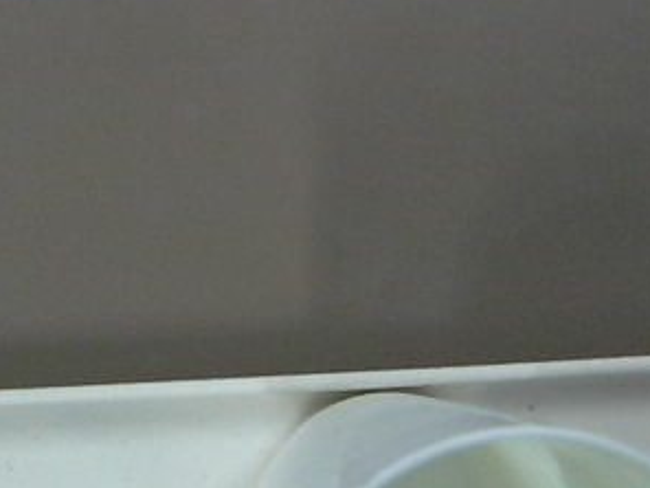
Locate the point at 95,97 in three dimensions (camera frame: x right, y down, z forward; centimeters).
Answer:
(-5.1, -3.2, 22.2)

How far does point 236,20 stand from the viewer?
227 millimetres

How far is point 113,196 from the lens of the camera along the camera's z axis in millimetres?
223

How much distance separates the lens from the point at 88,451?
0.726 feet

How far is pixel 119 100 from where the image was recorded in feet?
0.73

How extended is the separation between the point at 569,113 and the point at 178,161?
0.09 m

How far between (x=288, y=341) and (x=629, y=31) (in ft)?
0.35

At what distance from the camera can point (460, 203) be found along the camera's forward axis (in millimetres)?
238

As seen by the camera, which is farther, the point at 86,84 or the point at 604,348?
the point at 604,348

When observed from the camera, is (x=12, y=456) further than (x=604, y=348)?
No

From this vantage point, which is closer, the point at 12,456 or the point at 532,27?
the point at 12,456

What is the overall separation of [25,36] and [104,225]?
0.05m

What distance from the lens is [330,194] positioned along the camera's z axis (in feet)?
0.76

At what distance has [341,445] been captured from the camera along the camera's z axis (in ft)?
0.75

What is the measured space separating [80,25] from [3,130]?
0.03 metres

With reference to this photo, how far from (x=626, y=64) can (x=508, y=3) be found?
0.103 ft

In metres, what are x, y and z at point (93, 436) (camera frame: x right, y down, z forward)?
(-0.050, 0.042, 0.222)

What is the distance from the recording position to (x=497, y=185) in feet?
0.79

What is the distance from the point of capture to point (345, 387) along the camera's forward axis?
0.23m

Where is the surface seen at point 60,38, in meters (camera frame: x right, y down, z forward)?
(-0.059, -0.046, 0.220)

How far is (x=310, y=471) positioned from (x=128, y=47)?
10.1 centimetres
